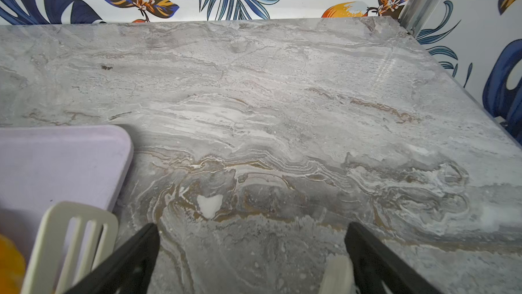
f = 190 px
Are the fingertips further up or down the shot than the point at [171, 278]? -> up
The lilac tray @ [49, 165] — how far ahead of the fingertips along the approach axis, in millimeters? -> 78 millimeters
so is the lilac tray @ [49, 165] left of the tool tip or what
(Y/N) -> Y
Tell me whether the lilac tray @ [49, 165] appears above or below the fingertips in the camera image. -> above
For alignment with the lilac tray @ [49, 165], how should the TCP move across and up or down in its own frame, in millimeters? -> 192 millimeters to the left / 22 millimeters down
